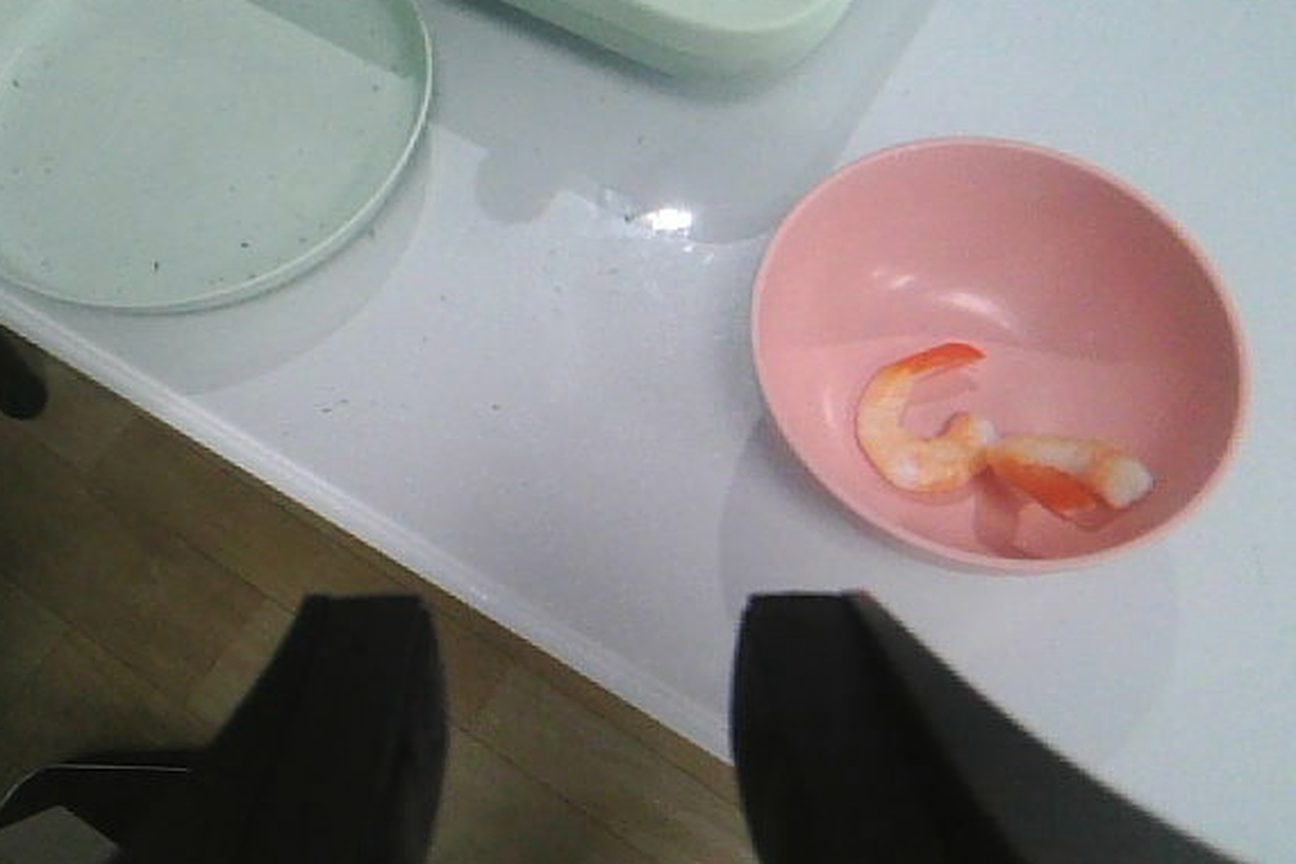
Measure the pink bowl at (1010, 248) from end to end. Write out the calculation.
Physical size ≈ 12.6 cm
Edge pixels: (904, 540), (1091, 166)
Size in the image = √((1091 - 904)² + (540 - 166)²) = 418 px
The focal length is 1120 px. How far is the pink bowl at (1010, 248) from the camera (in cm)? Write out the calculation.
Depth = focal length × physical size / size in the image = 1120 × 12.6 / 418 = 33.8 cm
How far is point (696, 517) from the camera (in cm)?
35.8
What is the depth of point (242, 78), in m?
0.431
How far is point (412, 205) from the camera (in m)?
0.409
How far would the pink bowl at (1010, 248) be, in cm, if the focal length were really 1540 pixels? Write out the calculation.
Depth = focal length × physical size / size in the image = 1540 × 12.6 / 418 = 46.4 cm
